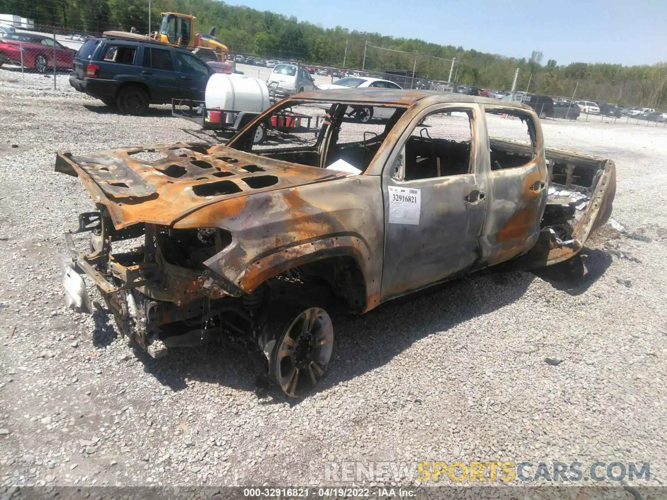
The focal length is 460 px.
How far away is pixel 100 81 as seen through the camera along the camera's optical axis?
1167cm

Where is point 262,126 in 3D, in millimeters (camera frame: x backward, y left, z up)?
(-4422, 677, 1180)

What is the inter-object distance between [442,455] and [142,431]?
66.8 inches

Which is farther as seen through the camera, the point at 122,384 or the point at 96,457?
the point at 122,384

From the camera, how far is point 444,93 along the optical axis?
376 cm

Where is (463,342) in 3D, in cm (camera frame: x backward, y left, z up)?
(-373, -105, -75)

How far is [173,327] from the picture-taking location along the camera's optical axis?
2953 mm

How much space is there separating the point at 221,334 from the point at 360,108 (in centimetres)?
238

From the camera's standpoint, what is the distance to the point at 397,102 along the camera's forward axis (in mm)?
3510

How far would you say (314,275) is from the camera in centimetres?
324

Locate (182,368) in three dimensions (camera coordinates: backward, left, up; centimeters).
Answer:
(-315, 103, -81)

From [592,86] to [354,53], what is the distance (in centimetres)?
3155

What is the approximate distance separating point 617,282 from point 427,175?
256 centimetres

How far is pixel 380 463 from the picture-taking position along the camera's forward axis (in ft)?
8.30

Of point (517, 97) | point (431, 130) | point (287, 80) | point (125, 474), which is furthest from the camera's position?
point (517, 97)

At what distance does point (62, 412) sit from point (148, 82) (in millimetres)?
11721

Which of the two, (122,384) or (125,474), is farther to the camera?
(122,384)

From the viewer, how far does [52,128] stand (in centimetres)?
914

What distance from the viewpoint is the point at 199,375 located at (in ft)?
10.1

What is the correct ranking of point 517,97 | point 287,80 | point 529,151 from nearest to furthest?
point 529,151, point 287,80, point 517,97

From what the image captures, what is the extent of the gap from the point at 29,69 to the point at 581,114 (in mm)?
44103

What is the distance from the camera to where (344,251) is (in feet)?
9.19

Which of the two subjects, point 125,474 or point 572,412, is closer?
point 125,474
